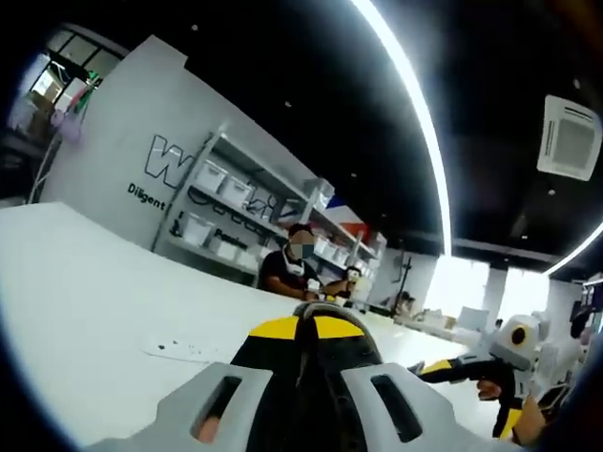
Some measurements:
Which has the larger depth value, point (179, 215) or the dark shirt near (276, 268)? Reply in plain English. Probably point (179, 215).
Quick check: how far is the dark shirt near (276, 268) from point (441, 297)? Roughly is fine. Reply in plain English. I'd say 5.5 meters.
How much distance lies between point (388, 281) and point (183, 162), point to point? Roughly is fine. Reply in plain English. About 5.6 meters, straight-line.
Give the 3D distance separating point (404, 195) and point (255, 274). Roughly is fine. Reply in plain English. Roughly 2.9 meters.
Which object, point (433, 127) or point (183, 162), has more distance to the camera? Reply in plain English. Point (183, 162) is more distant.
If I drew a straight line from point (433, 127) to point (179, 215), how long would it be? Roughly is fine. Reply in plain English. Around 3.0 meters, point to point.
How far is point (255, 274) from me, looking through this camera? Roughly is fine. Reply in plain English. I'd say 2.2 meters.
